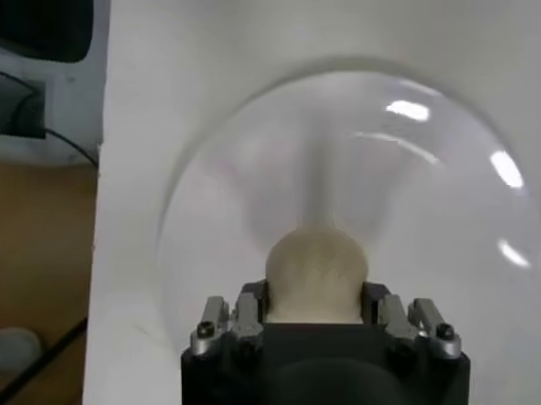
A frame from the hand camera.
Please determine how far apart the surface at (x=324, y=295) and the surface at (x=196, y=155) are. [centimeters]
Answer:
14.6 centimeters
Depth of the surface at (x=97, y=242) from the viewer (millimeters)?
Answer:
308 millimeters
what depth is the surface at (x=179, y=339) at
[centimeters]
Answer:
29.4 centimeters
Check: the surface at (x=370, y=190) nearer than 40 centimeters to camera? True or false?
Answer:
true
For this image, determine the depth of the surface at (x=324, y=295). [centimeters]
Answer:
21.2 centimeters
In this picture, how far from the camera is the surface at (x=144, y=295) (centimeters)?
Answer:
30.8 centimeters
